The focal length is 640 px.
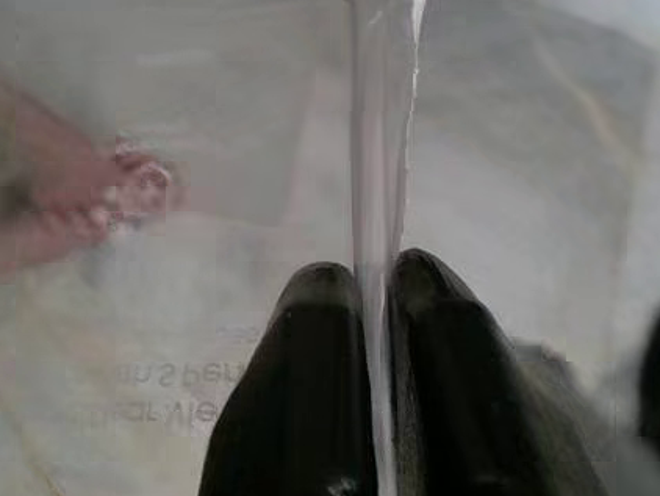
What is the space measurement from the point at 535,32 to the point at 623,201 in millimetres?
187

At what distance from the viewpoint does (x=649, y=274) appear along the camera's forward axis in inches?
23.80

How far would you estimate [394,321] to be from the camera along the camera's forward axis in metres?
0.082

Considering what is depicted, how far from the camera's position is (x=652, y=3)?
62.3 centimetres

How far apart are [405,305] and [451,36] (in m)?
0.600

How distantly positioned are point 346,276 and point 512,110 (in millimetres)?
582

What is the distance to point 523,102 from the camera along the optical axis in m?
0.626

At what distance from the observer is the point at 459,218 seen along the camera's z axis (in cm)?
62.3

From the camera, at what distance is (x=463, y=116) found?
0.627 meters

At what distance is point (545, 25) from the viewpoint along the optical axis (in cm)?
62.9

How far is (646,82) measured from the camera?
61.9cm

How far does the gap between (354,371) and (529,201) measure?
1.925 feet

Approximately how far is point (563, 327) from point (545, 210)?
0.114 m

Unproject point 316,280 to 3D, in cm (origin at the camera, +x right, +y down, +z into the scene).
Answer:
(-0.2, 0.4, 8.4)

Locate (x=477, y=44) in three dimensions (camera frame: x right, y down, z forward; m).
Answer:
(0.147, -0.203, 0.629)

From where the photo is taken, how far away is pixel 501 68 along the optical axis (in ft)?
2.061

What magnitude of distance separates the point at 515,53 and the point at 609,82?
0.311ft

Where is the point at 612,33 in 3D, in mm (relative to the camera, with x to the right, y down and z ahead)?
(279, -212, 624)
